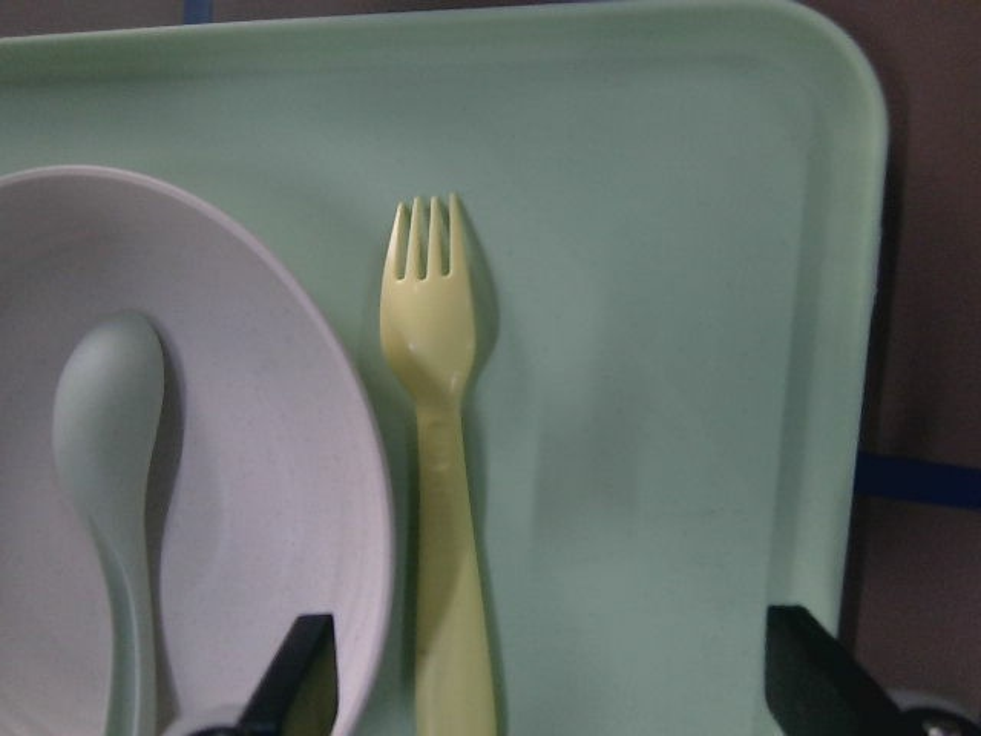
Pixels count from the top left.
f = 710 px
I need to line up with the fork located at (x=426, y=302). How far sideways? Just about 1.2 inches to the left.
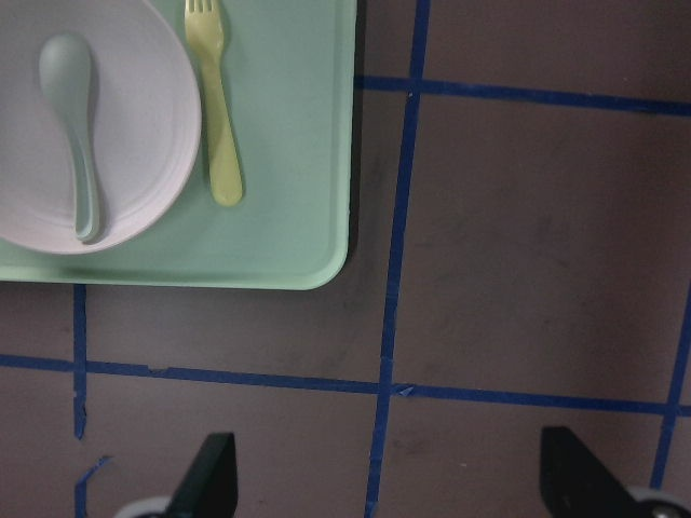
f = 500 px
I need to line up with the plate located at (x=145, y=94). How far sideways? Just about 6.2 inches to the left.
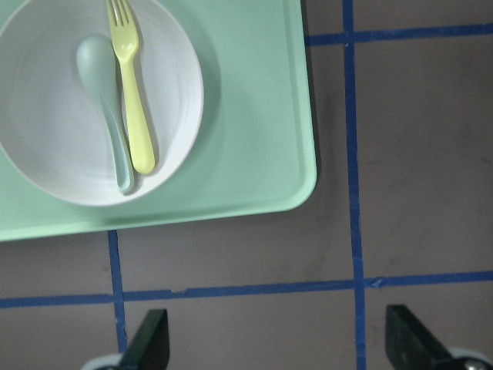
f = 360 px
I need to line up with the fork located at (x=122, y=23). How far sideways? Just about 5.1 inches to the left.
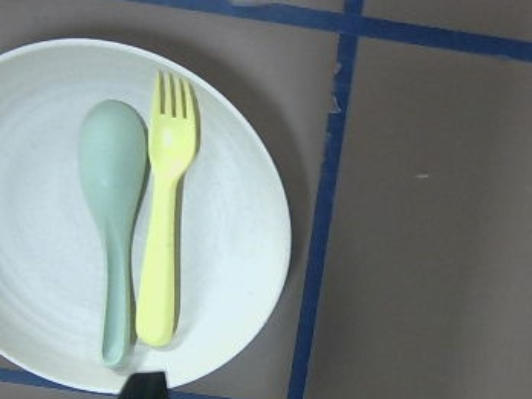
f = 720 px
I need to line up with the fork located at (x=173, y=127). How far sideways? Just about 3.8 inches to the left.
